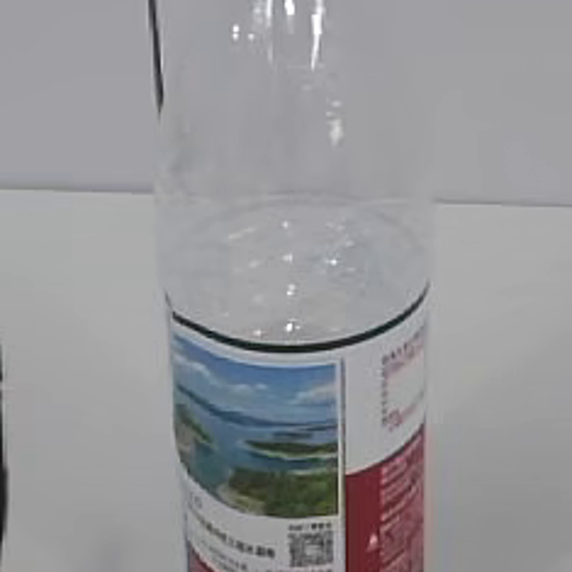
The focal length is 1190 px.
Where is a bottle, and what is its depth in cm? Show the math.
Pixel: (293, 205)
Edges: (164, 286), (427, 286)
Apparent size = 427 - 164 = 263 px
Physical size ≈ 5.8 cm
Distance = focal length × physical size / apparent size = 1190 × 5.8 / 263 = 26.2 cm
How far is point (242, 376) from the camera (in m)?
0.256
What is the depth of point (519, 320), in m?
0.466
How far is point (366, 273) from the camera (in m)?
0.251
